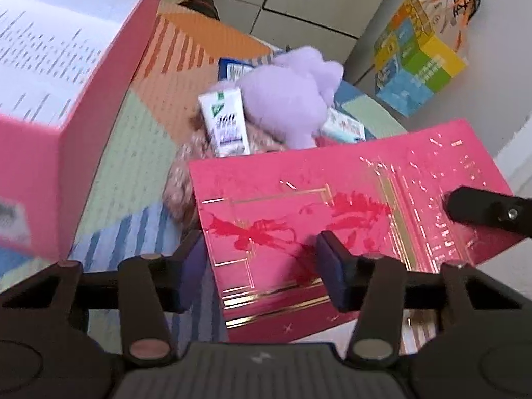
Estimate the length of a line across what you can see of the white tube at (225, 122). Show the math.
Physical size ≈ 3.0 cm
Edges: (205, 126), (244, 119)
Apparent size = sqrt((244 - 205)^2 + (126 - 119)^2) = 40 px
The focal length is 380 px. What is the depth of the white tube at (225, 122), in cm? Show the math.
Distance = focal length * physical size / apparent size = 380 * 3.0 / 40 = 28.5 cm
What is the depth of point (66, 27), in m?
0.342
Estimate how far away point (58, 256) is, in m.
0.180
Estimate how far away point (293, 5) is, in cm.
105.1
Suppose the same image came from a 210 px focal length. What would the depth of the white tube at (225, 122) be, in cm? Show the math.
Distance = focal length * physical size / apparent size = 210 * 3.0 / 40 = 15.8 cm
